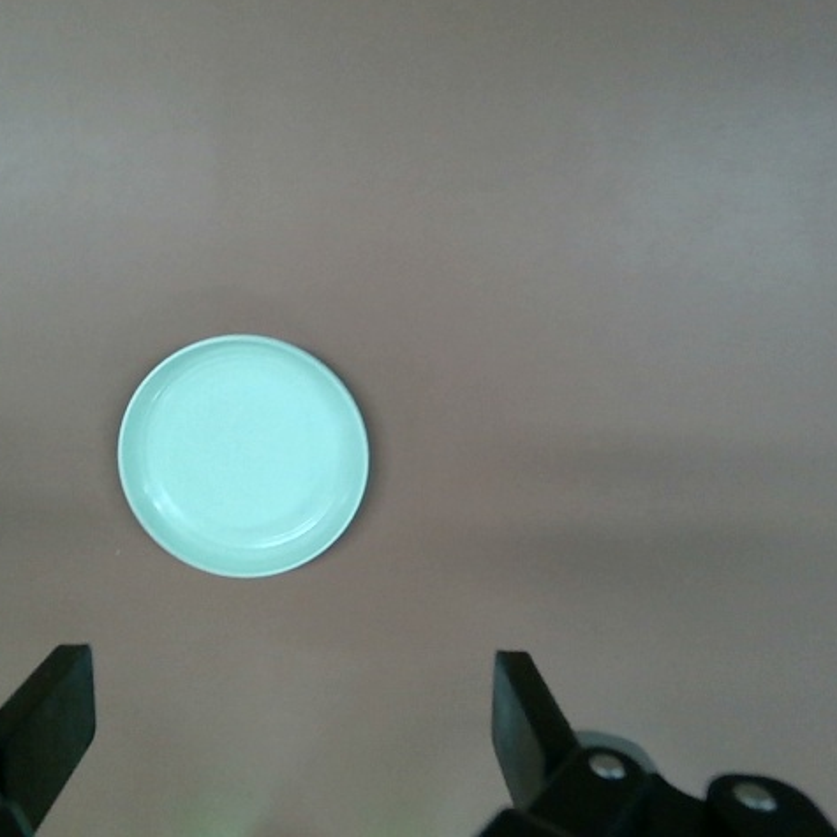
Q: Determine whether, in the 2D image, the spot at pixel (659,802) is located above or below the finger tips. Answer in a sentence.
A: The spot at pixel (659,802) appears below the finger tips in the 2D image.
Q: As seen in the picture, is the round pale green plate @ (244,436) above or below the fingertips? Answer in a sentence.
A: In the picture, the round pale green plate @ (244,436) is above the fingertips.
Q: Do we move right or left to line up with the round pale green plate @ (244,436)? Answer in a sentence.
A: To bring the tool in line with the round pale green plate @ (244,436), nudge it left.
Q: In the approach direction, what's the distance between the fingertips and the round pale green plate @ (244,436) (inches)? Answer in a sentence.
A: The axial distance from the jaws to the round pale green plate @ (244,436) is 15.6 inches.
